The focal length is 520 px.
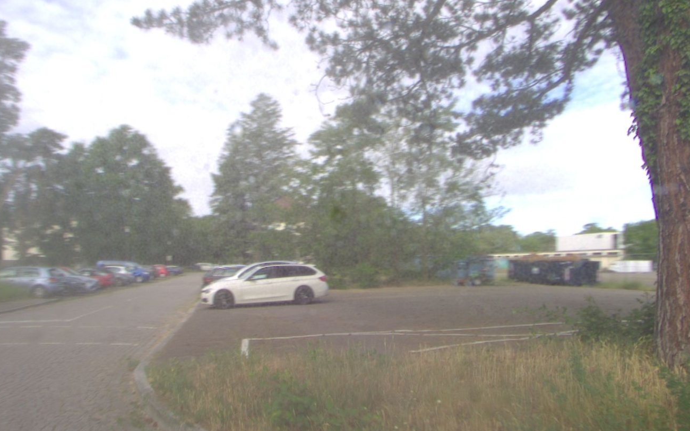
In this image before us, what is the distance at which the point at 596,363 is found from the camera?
630 cm

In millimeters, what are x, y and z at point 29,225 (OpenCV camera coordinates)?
(-41382, 1121, 64936)

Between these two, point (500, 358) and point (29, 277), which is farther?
point (29, 277)

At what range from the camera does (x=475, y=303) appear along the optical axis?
55.3 ft

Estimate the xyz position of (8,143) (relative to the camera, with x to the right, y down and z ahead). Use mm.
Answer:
(-43068, -8933, 63959)

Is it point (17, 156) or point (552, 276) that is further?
point (17, 156)

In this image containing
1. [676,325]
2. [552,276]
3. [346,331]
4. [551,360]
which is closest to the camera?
[676,325]

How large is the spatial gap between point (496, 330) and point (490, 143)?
15.8 ft

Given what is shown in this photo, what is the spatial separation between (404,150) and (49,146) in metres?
57.3

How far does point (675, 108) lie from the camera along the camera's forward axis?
6183 millimetres

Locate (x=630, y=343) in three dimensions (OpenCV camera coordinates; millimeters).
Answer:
(3692, 1613, 7055)

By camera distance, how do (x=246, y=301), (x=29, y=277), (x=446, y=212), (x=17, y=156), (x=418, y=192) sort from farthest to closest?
(x=17, y=156), (x=418, y=192), (x=446, y=212), (x=29, y=277), (x=246, y=301)

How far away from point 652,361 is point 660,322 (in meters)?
1.34

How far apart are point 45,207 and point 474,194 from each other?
61963 millimetres

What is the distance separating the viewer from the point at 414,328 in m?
11.3

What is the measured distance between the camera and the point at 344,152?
25883mm

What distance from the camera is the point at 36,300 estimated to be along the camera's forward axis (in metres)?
20.0

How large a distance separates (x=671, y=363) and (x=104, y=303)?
1888 cm

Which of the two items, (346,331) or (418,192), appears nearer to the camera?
(346,331)

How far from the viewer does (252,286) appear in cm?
1775

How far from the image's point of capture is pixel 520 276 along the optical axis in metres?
38.2

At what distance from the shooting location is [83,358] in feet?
26.2

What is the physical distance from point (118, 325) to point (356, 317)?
20.3 feet
